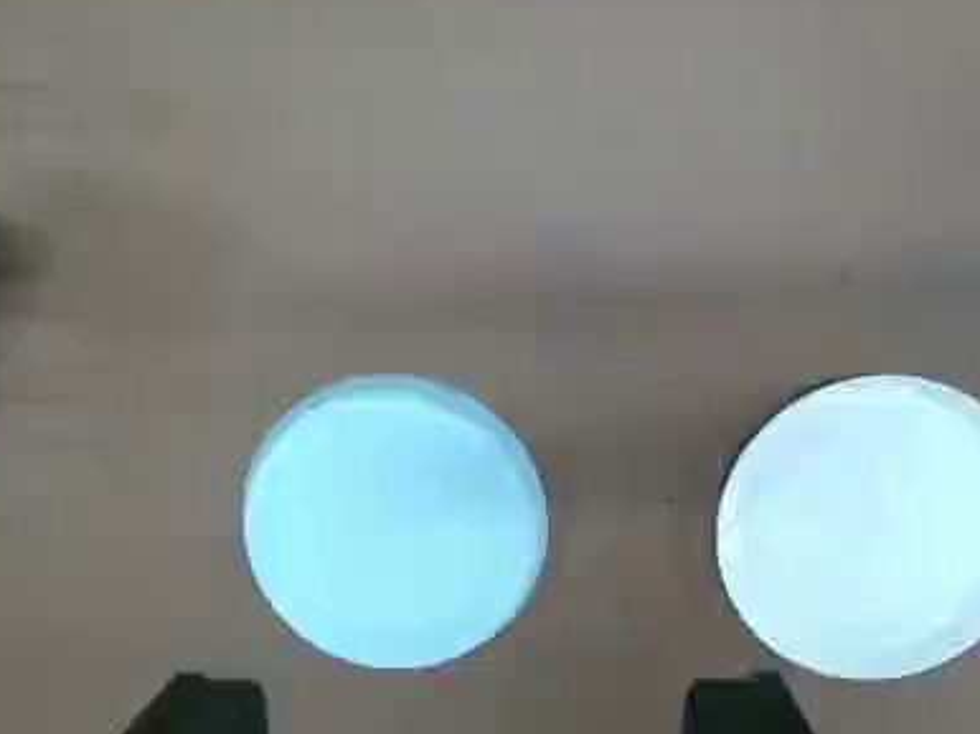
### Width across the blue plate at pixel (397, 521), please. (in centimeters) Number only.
17.2

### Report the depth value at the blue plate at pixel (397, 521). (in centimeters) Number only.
54.5

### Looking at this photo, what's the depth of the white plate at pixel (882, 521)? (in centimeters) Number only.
57.2

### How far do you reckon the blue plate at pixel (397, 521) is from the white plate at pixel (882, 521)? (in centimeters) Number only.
28.0

